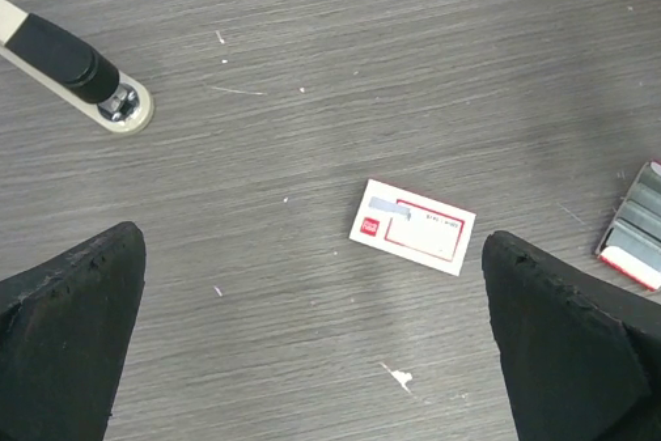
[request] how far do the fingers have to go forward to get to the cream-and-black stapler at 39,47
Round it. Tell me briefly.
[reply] Something like 17 centimeters.
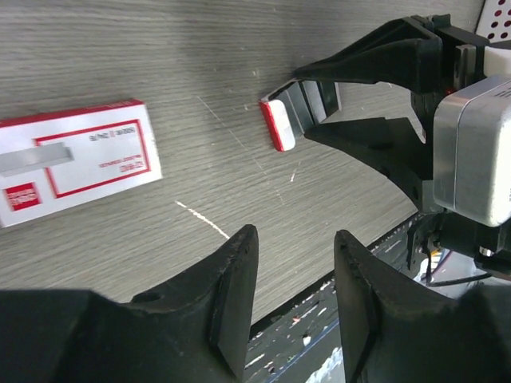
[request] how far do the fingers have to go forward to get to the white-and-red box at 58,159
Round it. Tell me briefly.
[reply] Something like 2 centimeters.
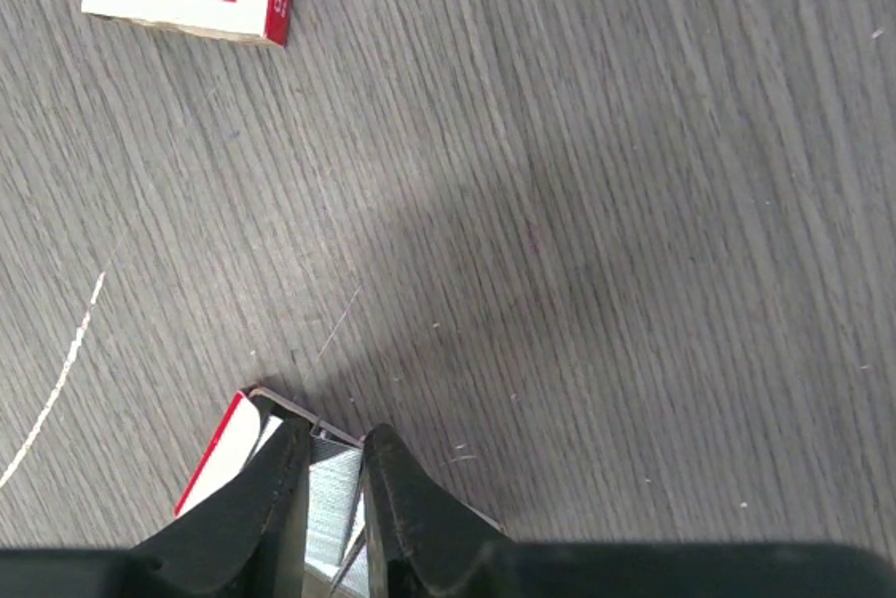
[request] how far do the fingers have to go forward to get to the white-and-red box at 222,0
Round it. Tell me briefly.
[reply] Something like 6 centimeters.
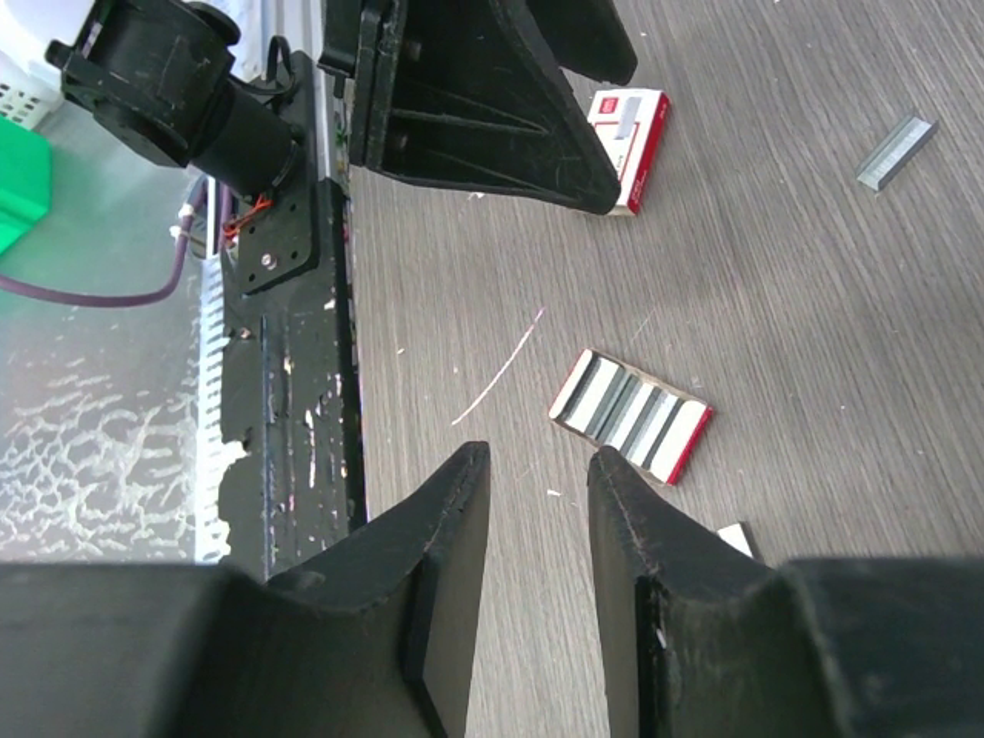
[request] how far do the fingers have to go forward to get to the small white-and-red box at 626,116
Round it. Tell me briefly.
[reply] Something like 25 centimeters.
